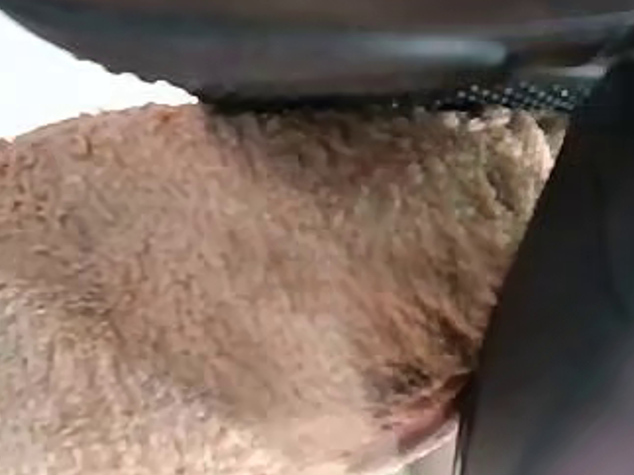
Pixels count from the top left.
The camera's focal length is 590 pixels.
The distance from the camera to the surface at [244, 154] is 84 millimetres.
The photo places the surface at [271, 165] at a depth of 83 millimetres.
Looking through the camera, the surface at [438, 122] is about 77 millimetres away.
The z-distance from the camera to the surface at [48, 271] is 101 millimetres.
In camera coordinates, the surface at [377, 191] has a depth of 78 millimetres.
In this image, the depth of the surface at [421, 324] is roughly 77 millimetres.
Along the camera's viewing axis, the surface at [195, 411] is 90 millimetres out.
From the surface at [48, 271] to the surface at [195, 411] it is 32 millimetres.
